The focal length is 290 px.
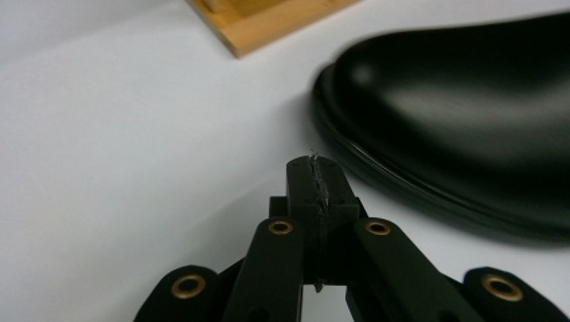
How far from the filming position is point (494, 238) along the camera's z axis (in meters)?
0.144

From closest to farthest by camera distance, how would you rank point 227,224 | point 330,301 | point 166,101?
point 330,301, point 227,224, point 166,101

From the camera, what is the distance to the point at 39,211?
0.143 m

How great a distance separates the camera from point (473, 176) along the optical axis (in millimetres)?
145

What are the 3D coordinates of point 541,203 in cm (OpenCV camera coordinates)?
(12.5, 2.1, 14.1)

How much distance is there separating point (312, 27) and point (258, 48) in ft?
0.142

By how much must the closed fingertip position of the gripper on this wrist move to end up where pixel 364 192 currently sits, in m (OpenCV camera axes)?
(0.032, 0.009, 0.039)

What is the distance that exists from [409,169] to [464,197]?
0.096 feet

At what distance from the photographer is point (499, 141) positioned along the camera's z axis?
0.147 meters

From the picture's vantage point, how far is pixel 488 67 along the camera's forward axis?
0.525 ft

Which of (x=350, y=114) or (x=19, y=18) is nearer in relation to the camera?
(x=350, y=114)

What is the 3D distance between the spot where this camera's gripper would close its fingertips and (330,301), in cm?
5.2

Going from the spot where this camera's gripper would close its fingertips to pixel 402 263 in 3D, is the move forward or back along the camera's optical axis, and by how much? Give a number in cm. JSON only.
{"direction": "back", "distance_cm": 5.4}

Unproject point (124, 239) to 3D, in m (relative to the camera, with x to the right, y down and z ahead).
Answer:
(-0.076, 0.037, 0.138)

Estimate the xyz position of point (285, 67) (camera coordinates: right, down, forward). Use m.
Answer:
(0.000, -0.060, 0.187)

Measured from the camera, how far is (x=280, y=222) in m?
0.074

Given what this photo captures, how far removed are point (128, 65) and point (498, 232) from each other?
23.2cm

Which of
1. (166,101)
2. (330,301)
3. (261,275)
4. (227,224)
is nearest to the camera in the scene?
(261,275)

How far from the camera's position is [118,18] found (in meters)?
0.203

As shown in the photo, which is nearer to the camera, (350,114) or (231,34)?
(350,114)

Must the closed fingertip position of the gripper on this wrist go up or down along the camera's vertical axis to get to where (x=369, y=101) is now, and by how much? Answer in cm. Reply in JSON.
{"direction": "up", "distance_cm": 4.0}

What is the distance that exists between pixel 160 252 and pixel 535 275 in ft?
0.581

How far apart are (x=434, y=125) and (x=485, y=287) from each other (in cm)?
11.1

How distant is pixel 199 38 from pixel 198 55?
0.64 inches

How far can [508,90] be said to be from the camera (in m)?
0.156

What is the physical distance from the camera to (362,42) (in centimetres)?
17.3
